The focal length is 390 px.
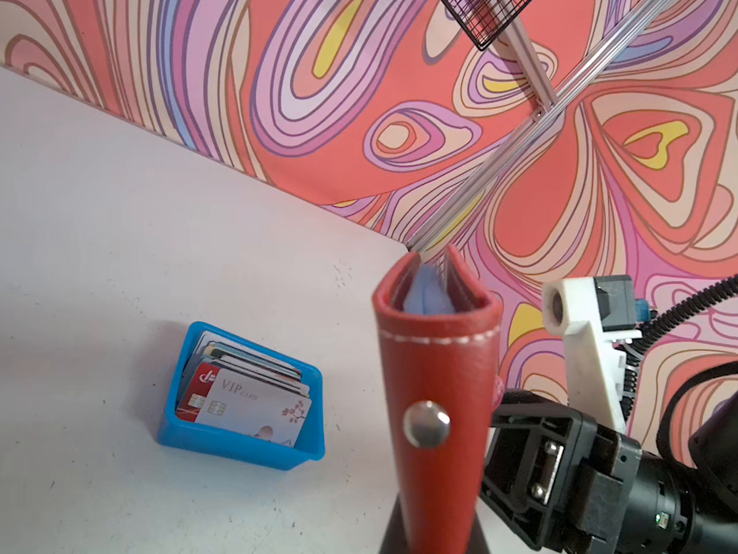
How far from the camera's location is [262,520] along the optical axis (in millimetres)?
327

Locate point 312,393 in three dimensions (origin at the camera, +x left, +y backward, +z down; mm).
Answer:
(53, -400, 109)

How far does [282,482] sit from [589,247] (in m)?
0.682

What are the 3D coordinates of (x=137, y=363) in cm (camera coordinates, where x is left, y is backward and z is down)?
(18.2, -35.0, 6.6)

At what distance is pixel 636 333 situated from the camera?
0.204 meters

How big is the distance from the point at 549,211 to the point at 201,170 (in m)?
0.656

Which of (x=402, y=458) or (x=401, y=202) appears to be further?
(x=401, y=202)

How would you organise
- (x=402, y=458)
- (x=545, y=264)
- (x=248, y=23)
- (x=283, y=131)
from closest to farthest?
(x=402, y=458) → (x=248, y=23) → (x=283, y=131) → (x=545, y=264)

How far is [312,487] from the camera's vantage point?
1.223 feet

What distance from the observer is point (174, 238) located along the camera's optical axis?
472mm

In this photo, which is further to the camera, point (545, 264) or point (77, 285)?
point (545, 264)

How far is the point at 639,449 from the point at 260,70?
24.65 inches

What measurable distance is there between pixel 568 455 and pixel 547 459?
0.012 m

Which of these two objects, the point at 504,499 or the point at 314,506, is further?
the point at 314,506

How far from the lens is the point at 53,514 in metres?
0.258

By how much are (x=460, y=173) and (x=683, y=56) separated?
18.87 inches

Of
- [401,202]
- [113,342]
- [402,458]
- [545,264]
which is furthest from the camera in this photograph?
[401,202]

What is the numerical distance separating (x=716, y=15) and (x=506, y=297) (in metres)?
0.632

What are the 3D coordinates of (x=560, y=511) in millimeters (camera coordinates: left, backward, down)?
(-95, -180, 109)

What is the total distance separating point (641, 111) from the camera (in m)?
0.719

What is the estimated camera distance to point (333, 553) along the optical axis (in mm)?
344

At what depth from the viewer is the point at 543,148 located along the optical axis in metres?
0.846

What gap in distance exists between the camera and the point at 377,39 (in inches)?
24.97
